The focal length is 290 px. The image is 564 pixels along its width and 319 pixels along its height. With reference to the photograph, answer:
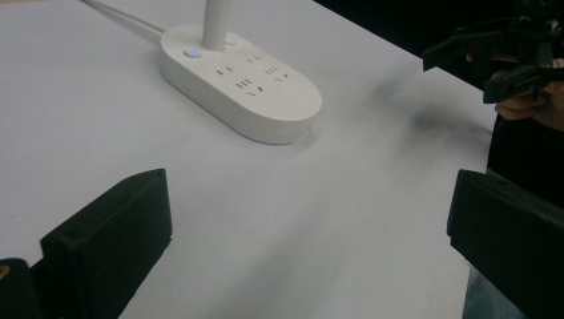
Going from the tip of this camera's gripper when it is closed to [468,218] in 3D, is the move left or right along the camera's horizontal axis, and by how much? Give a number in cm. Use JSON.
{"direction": "right", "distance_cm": 4.2}

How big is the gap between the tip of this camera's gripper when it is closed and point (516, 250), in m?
0.07

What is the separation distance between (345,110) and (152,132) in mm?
214

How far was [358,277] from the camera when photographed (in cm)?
20.1

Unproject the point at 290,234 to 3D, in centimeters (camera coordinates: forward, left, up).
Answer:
(20.9, -0.6, -5.4)

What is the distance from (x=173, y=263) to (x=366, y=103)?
0.30 metres

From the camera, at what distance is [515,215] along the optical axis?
68 mm

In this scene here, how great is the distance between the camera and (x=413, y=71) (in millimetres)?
491

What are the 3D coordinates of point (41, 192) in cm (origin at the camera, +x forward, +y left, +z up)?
(17.9, 15.0, -2.0)

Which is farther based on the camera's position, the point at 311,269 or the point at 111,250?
the point at 311,269

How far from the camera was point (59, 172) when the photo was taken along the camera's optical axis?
0.19m

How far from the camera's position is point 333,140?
0.981 ft

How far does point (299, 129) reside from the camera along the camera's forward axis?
264 millimetres

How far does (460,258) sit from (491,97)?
0.14 metres

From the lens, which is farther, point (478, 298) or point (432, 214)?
point (432, 214)

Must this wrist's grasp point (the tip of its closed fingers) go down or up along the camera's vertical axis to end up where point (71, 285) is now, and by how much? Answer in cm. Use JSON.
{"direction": "down", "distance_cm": 1.6}

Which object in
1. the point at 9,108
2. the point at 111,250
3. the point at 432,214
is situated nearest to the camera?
the point at 111,250

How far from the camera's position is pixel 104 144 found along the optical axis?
21.6 cm

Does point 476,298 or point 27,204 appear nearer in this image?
point 27,204

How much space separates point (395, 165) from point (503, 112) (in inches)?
6.08

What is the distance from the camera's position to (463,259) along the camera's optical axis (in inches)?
9.35

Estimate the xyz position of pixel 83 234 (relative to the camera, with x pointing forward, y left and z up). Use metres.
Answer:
(0.056, 0.039, -0.015)

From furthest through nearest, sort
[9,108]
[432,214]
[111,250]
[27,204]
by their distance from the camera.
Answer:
1. [432,214]
2. [9,108]
3. [27,204]
4. [111,250]

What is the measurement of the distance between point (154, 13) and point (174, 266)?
0.34 meters

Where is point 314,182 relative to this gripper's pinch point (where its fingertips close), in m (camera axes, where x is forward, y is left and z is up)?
(0.137, -0.018, -0.012)

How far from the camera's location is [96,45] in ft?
0.96
